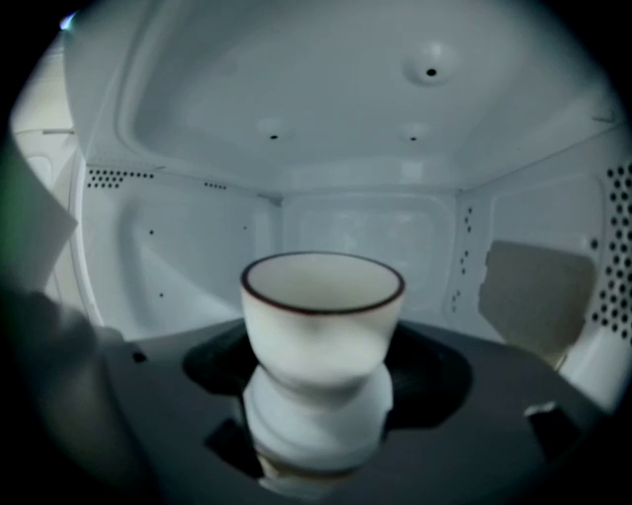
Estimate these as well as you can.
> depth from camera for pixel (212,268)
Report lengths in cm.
15.7
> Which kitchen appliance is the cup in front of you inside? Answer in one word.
Microwave
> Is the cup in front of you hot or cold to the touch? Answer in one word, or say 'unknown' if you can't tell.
Unknown
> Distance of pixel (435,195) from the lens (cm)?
17.0
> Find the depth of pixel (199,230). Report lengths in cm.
14.0
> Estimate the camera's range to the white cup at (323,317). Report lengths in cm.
4.4
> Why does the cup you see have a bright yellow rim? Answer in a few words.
Its rim is dark, not yellow.
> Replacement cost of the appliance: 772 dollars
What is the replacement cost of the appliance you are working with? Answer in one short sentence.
The replacement cost is 772 dollars.
